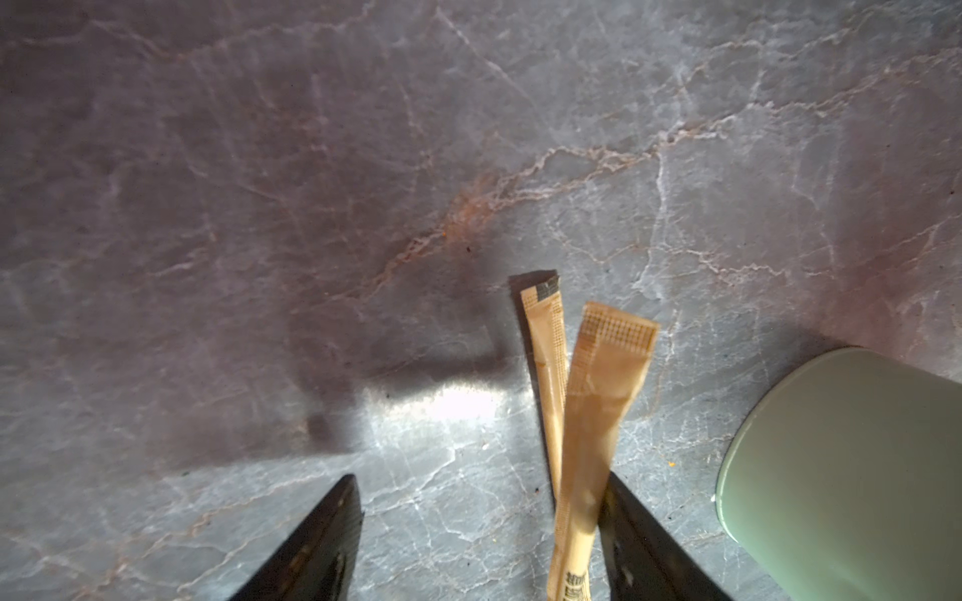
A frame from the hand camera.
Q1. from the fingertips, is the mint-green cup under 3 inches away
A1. no

